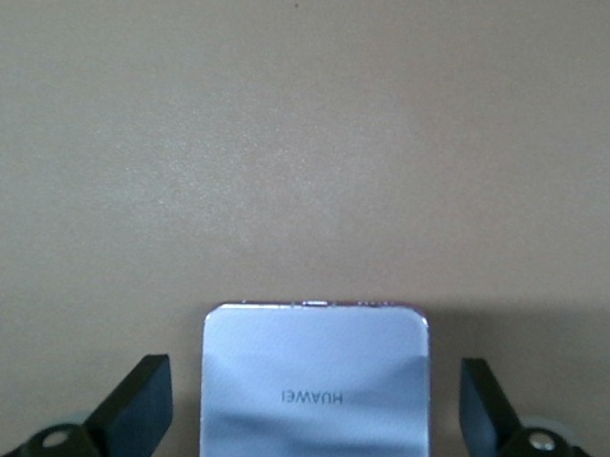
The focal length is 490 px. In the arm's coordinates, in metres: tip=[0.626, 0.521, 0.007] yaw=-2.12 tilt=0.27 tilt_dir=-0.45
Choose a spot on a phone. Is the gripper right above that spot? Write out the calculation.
Phone: at (315, 393)
Where the gripper would land: (320, 370)
Gap right in the image ~ -0.002 m
Gap up in the image ~ -0.006 m
Image right, in the arm's axes = (cos(yaw), sin(yaw)) = (cos(-2.12), sin(-2.12)) = (-0.522, -0.853)
Image up, in the arm's axes = (-sin(yaw), cos(yaw)) = (0.853, -0.522)
Move = gap right * image right + gap up * image up = -0.002 * (-0.522, -0.853) + (-0.006) * (0.853, -0.522) = (-0.004, 0.005) m
Goal = tip + move = (0.626, 0.521) + (-0.004, 0.005) = (0.622, 0.526) m
Length of the move = sqrt((-0.004)**2 + 0.005**2) = 0.006 m
Lined up (within 0.02 m)? 0.006 < 0.02, so yes
